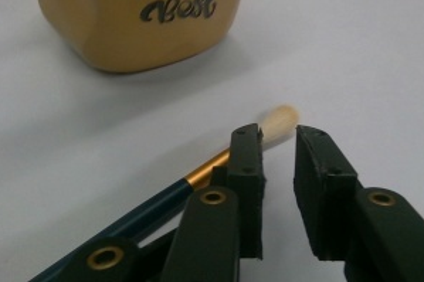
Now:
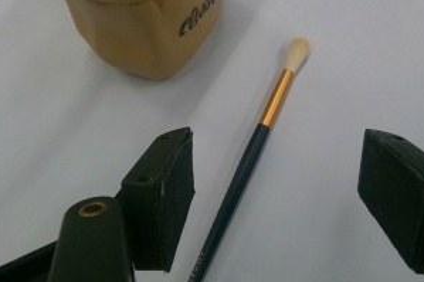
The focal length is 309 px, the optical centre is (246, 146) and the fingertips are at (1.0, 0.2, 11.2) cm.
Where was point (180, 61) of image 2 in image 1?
[133, 59]
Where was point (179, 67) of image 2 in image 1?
[131, 69]
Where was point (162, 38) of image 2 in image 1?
[111, 4]
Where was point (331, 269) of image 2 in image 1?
out of view
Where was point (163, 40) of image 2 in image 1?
[113, 8]
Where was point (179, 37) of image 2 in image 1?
[140, 21]
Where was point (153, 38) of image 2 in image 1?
out of view
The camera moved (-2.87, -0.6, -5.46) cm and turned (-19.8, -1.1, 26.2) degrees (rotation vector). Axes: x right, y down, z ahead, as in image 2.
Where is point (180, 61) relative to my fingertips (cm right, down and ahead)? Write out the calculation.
Match in image 1: (133, 59)
Lens distortion: small
Corrected for the turn = (133, 59) rotated by (19.8, 1.1, -26.2) degrees = (68, 3)
Disparity in x = 68 - 180 = -112 px
Pixels from centre = 68 - 246 = -178 px
Depth = (focal length · move right - pixels from centre · move ahead) / disparity = (309 · (-2.87) - (-178) · (-5.46)) / (-112) = (-886.83 - 971.88) / (-112) = -1858.71 / (-112) = 16.6 cm
Right of the camera = (x - centre x) · depth / focal length = (180 - 246) · 16.6 / 309 = -3.5 cm
Down from the camera = (y - centre y) · depth / focal length = (61 - 146) · 16.6 / 309 = -4.6 cm
From the fingertips = (right, down, depth) - fingertips = (-3.5, -4.6, 16.6) - (1.0, 0.2, 11.2) = (-4.5, -4.8, 5.4) cm
Between the fingers? no
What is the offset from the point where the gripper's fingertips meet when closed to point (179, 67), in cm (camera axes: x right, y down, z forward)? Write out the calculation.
Match in image 1: (131, 69)
Lens distortion: small
Corrected for the turn = (131, 69) rotated by (19.8, 1.1, -26.2) degrees = (73, 15)
Disparity in x = 73 - 179 = -106 px
Pixels from centre = 73 - 246 = -173 px
Depth = (focal length · move right - pixels from centre · move ahead) / disparity = (309 · (-2.87) - (-173) · (-5.46)) / (-106) = (-886.83 - 944.58) / (-106) = -1831.41 / (-106) = 17.3 cm
Right of the camera = (x - centre x) · depth / focal length = (179 - 246) · 17.3 / 309 = -3.8 cm
Down from the camera = (y - centre y) · depth / focal length = (67 - 146) · 17.3 / 309 = -4.4 cm
From the fingertips = (right, down, depth) - fingertips = (-3.8, -4.4, 17.3) - (1.0, 0.2, 11.2) = (-4.8, -4.6, 6.1) cm
Between the fingers? no
